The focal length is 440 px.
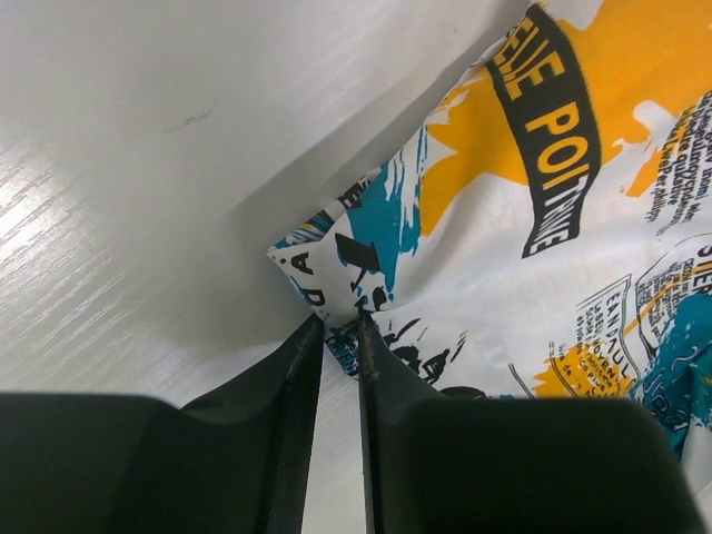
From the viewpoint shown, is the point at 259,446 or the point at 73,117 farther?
the point at 73,117

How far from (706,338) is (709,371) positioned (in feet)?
0.105

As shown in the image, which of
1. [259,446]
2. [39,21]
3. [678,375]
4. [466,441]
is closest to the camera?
[466,441]

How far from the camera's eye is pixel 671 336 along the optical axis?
0.184 meters

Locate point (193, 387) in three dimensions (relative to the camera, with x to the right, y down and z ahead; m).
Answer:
(-0.051, 0.036, 0.136)

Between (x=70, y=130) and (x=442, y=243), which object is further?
(x=442, y=243)

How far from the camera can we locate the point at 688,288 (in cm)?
17.2

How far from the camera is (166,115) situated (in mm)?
102

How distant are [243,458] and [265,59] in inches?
3.60

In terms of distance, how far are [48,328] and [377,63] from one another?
0.110 m

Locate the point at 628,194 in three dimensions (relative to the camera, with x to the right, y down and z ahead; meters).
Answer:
(0.080, -0.023, 0.128)

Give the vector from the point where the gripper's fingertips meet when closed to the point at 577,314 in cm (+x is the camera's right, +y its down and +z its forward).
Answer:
(8.4, -0.1, 0.4)

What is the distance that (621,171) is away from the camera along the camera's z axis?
0.122m

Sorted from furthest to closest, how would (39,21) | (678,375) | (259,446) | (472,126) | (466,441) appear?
(678,375) > (472,126) > (39,21) > (259,446) > (466,441)

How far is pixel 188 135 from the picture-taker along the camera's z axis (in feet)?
0.346

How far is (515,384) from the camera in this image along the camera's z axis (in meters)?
0.158

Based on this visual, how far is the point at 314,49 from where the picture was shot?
0.357 ft

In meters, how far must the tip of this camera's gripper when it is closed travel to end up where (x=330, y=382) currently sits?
0.025

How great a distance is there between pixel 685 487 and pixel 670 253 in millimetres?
155

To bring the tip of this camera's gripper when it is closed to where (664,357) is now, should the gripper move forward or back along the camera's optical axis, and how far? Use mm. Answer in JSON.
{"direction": "forward", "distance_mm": 40}

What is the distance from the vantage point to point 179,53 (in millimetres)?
98

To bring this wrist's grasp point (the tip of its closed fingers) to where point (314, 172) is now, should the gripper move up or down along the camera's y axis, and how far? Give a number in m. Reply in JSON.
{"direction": "up", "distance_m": 0.044}

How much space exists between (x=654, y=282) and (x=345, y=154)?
0.126 meters

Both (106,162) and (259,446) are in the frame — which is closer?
(259,446)

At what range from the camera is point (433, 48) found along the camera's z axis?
0.122 meters

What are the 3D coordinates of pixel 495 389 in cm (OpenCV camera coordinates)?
(5.0, 4.2, 15.5)
